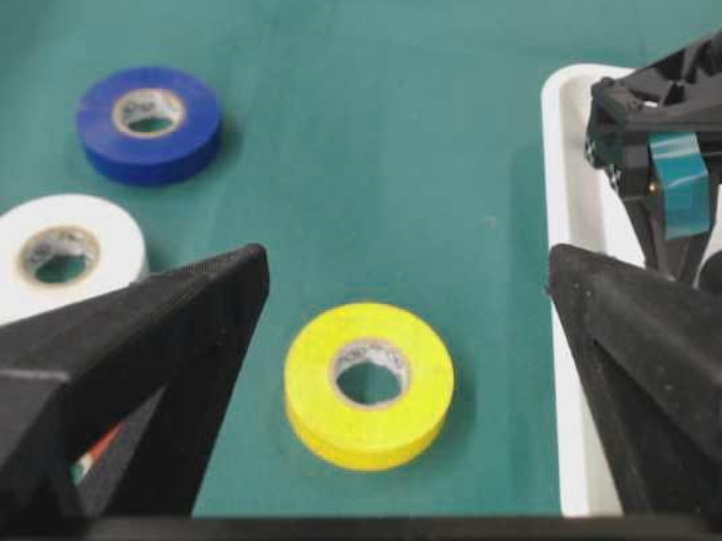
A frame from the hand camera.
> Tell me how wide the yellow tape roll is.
Around 7.1 cm.
